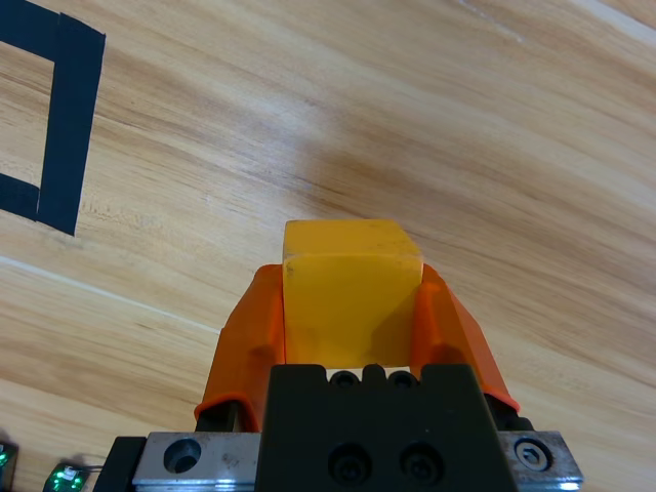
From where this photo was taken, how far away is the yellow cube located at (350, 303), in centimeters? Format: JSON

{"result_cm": 12.5}

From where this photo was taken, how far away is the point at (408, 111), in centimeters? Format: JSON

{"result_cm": 18.3}

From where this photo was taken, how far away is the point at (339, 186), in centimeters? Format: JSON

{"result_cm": 19.8}

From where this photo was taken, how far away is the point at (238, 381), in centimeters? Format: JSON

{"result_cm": 9.2}

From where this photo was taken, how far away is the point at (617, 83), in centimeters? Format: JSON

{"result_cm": 17.5}

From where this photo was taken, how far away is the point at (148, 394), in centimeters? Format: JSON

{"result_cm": 25.7}

